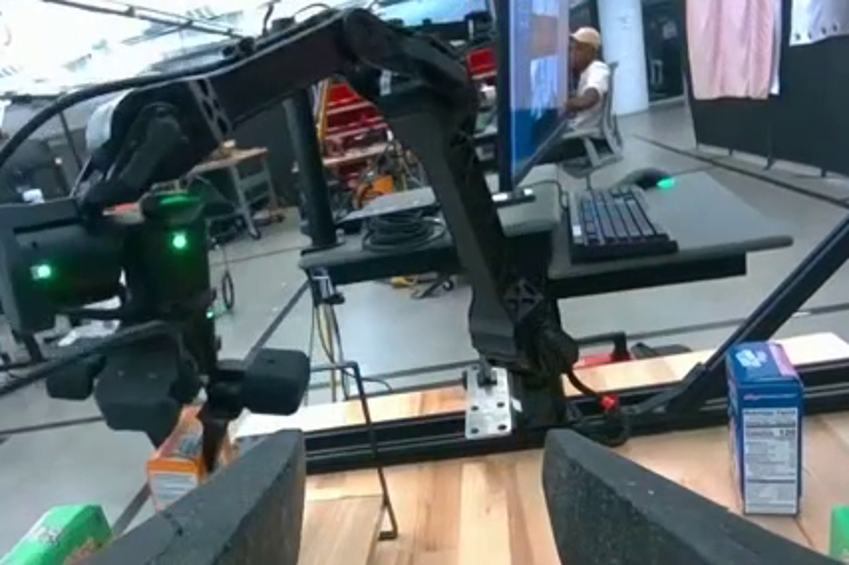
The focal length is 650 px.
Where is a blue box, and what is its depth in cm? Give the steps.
Position in the image: (766, 388)
Opposite edges: (764, 343), (764, 514)
Apparent span = 514 - 343 = 171 px
Physical span ≈ 13.7 cm
Depth = focal length * physical span / apparent span = 650 * 13.7 / 171 = 52.1 cm
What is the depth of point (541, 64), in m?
1.09
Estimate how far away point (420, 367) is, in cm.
307.8
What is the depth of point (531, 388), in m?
0.69
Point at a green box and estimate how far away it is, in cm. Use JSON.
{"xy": [68, 536], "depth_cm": 41.3}
